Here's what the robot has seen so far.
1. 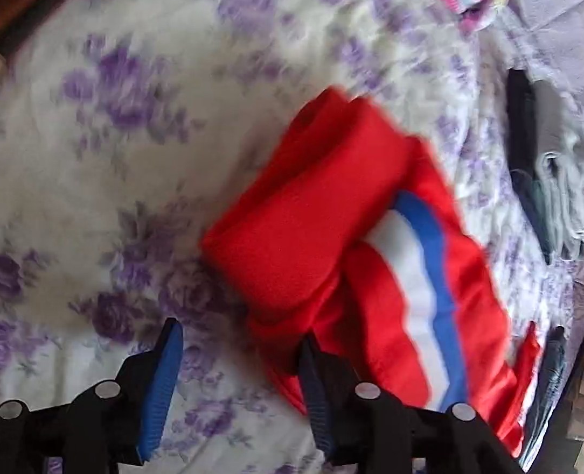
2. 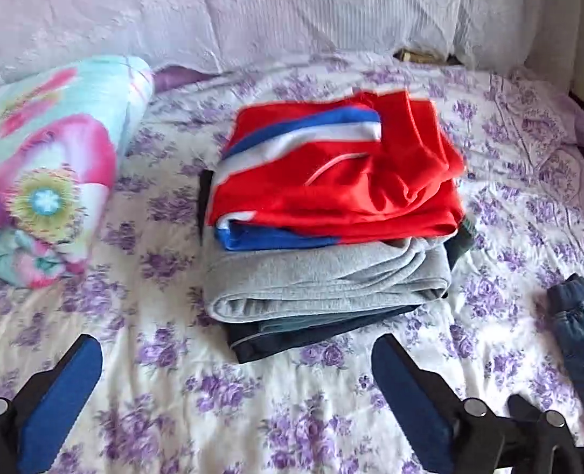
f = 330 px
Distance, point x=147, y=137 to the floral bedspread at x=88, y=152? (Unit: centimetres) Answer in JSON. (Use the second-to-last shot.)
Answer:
{"estimate_cm": 2.5}
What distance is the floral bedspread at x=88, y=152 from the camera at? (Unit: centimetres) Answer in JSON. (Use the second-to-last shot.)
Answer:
{"estimate_cm": 10.4}
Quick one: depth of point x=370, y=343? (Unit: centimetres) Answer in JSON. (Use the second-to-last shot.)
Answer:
{"estimate_cm": 12.5}
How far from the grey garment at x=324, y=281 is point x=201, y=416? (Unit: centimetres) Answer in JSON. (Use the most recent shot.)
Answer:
{"estimate_cm": 16.5}
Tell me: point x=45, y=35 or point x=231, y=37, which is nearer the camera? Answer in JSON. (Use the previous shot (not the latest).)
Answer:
{"estimate": "point x=45, y=35"}
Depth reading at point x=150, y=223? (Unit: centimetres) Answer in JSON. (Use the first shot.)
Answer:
{"estimate_cm": 11.7}
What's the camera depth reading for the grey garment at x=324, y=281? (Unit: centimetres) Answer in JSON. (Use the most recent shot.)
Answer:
{"estimate_cm": 26.4}
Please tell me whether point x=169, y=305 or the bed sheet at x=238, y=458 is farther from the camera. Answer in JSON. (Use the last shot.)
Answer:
{"estimate": "point x=169, y=305"}
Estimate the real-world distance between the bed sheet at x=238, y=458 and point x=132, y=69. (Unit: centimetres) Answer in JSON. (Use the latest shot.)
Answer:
{"estimate_cm": 59.6}
